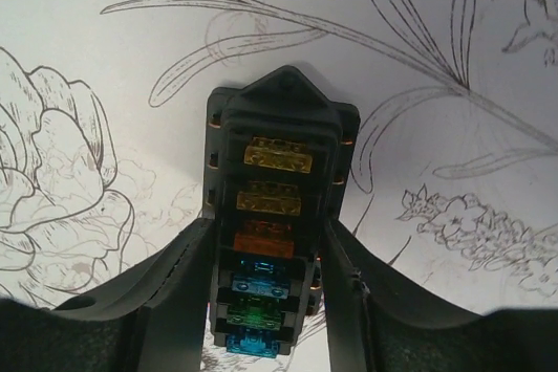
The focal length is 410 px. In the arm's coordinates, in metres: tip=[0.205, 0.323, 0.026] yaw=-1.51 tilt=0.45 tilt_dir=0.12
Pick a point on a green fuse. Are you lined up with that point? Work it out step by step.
Green fuse: pixel (255, 312)
Going straight down, the gripper lands at: (256, 229)
Gap right in the image ≈ -0.001 m
Gap up in the image ≈ -0.026 m
Image right, in the arm's axes = (cos(yaw), sin(yaw)) = (cos(-1.51), sin(-1.51)) = (0.061, -0.998)
Image up, in the arm's axes = (-sin(yaw), cos(yaw)) = (0.998, 0.061)
Move = gap right × image right + gap up × image up = -0.001 × (0.061, -0.998) + (-0.026) × (0.998, 0.061) = (-0.026, -0.001) m
Goal = tip + move = (0.205, 0.323) + (-0.026, -0.001) = (0.179, 0.322) m
Distance to move = √((-0.026)² + (-0.001)²) = 0.026 m
Lined up (within 0.02 m)? 0.026 ≥ 0.02, so no
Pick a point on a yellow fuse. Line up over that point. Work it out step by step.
Yellow fuse: pixel (272, 153)
Going straight down, the gripper lands at: (256, 229)
Gap right in the image ≈ 0.006 m
Gap up in the image ≈ 0.034 m
Image right, in the arm's axes = (cos(yaw), sin(yaw)) = (cos(-1.51), sin(-1.51)) = (0.061, -0.998)
Image up, in the arm's axes = (-sin(yaw), cos(yaw)) = (0.998, 0.061)
Move = gap right × image right + gap up × image up = 0.006 × (0.061, -0.998) + 0.034 × (0.998, 0.061) = (0.034, -0.004) m
Goal = tip + move = (0.205, 0.323) + (0.034, -0.004) = (0.239, 0.319) m
Distance to move = √(0.034² + (-0.004)²) = 0.034 m
Lined up to begin with (within 0.02 m)? 0.034 ≥ 0.02, so no
